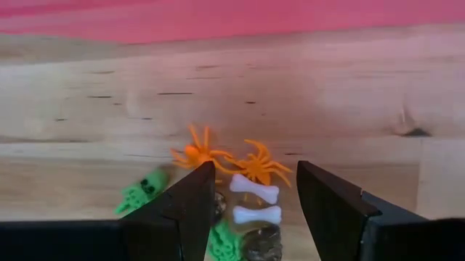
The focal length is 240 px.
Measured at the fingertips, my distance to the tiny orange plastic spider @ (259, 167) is 1.0 cm.
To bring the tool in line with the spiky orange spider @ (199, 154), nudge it left.
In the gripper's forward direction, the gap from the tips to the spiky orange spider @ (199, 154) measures 1.6 cm.
